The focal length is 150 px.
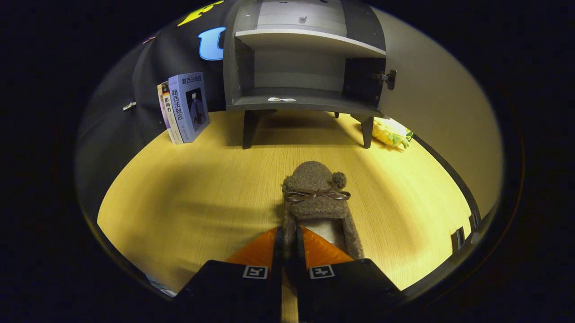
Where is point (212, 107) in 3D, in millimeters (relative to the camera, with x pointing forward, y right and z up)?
(575, -374, 325)

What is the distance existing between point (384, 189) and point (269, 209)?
0.23 m

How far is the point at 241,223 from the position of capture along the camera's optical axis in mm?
191

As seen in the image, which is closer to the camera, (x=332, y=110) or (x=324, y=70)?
(x=332, y=110)

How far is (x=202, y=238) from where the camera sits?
0.16 m

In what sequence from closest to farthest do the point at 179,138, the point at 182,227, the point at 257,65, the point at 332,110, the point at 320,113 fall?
the point at 182,227 < the point at 332,110 < the point at 179,138 < the point at 257,65 < the point at 320,113

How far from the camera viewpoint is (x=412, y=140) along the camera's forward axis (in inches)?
18.66

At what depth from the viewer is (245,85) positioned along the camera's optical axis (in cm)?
31.9

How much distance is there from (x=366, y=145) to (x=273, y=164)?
263mm

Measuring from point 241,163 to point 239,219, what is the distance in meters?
0.14

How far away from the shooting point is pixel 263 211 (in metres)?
0.21

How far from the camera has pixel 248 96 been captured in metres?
0.31

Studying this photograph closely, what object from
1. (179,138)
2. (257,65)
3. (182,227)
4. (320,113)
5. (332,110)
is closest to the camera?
(182,227)

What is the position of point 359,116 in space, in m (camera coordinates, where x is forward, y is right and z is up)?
(0.331, 0.176, 0.152)

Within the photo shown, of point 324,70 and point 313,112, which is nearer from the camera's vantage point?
point 324,70

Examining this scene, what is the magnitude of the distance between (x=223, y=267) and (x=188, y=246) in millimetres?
155

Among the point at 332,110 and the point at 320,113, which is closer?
the point at 332,110

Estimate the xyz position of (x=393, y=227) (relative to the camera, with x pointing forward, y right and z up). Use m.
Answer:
(0.182, 0.172, -0.116)

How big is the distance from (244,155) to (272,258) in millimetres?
277

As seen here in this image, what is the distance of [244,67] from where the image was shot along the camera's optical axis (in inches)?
10.76

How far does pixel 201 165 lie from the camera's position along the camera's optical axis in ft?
0.94

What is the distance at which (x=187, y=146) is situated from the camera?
35.1cm

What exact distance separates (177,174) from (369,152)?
482mm
